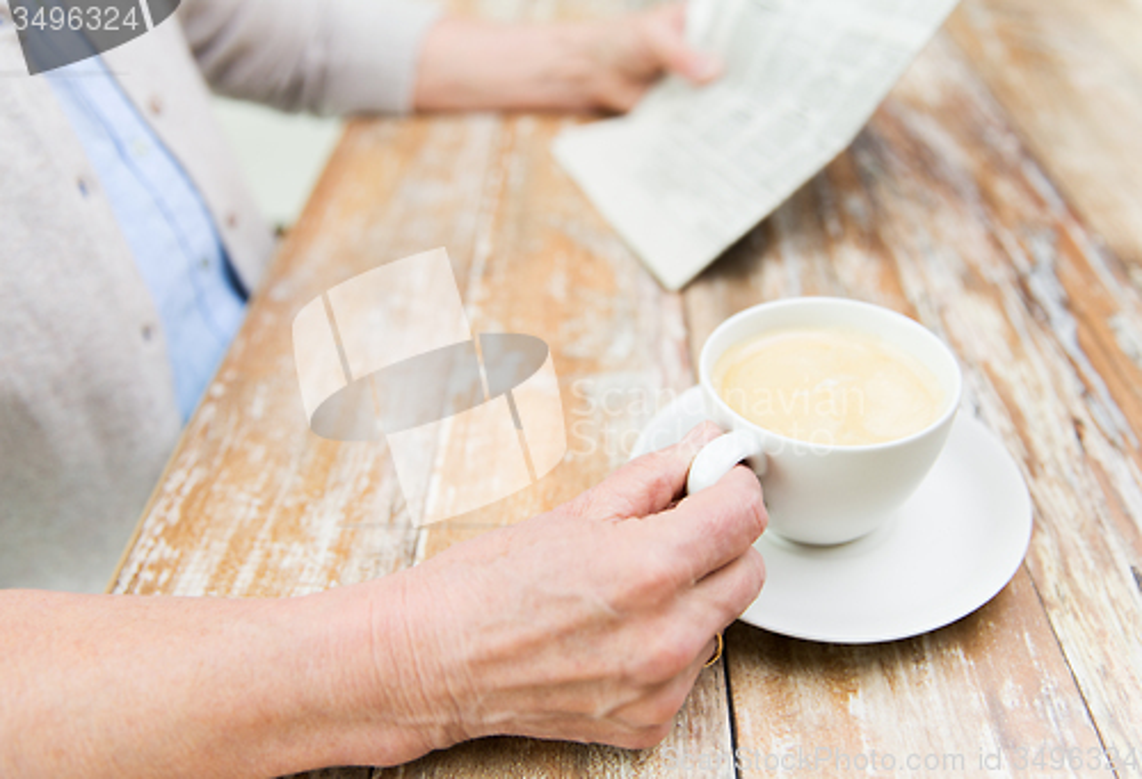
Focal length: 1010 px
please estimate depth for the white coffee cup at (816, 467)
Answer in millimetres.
339 millimetres.

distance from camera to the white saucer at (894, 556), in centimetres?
37 centimetres.

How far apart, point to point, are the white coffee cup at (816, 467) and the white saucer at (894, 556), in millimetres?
63 millimetres.

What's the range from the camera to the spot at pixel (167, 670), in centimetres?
32 centimetres.

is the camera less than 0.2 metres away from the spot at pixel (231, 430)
No.

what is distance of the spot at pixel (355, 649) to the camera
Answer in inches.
12 inches.

